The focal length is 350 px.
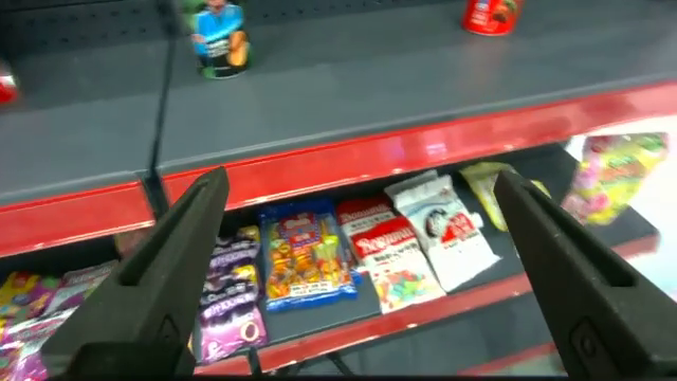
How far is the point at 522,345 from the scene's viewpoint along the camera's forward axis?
0.962m

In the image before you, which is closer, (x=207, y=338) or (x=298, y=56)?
(x=298, y=56)

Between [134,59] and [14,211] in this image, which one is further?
[134,59]

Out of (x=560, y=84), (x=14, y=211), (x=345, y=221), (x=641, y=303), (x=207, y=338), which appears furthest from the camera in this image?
(x=345, y=221)

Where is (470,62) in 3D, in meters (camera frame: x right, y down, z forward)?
(0.153, -0.158, 0.393)

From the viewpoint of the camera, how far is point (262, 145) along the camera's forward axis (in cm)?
30.0

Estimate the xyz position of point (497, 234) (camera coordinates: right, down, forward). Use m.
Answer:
(0.340, 0.073, 0.728)

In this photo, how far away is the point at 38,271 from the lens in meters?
0.731

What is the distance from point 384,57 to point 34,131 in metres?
0.381

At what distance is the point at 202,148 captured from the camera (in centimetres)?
30.3

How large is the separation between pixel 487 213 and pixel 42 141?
76.2 centimetres

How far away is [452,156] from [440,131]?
0.098ft

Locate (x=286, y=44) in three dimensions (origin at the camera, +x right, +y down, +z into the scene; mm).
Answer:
(-68, -205, 452)

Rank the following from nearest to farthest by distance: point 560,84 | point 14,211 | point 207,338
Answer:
point 14,211 → point 560,84 → point 207,338

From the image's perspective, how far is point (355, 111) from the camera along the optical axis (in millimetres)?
331

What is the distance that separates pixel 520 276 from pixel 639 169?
0.314m

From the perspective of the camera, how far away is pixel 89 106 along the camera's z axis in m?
0.368

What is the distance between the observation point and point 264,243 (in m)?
0.690

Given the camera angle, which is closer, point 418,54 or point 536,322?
point 418,54

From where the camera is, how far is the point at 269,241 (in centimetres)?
69.1

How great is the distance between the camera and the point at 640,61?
0.382 metres

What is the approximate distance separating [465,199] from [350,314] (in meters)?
0.385

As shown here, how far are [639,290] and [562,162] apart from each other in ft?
3.106
